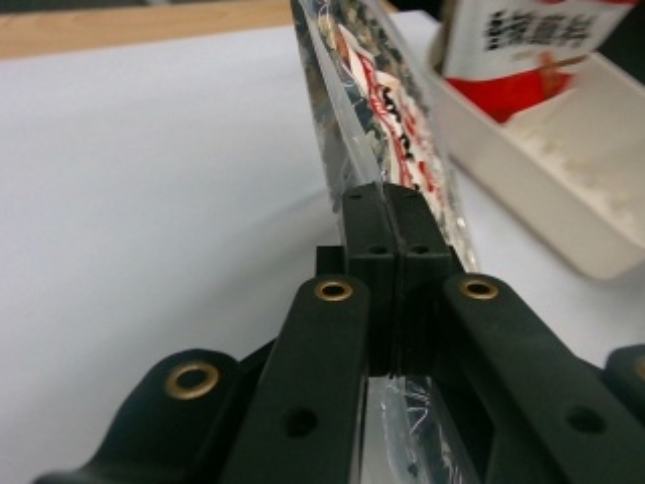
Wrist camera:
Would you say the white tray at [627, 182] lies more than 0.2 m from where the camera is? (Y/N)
Y
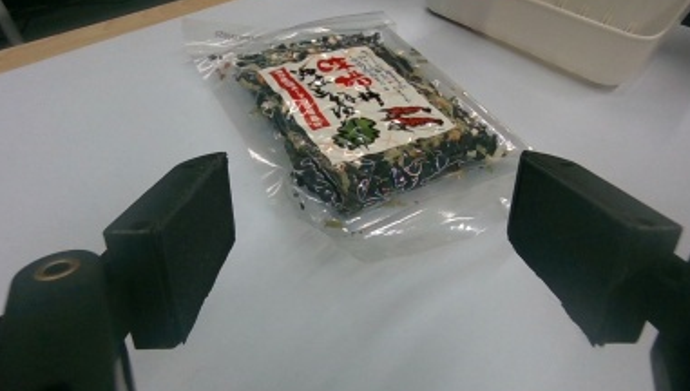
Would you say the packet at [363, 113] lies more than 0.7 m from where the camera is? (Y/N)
N
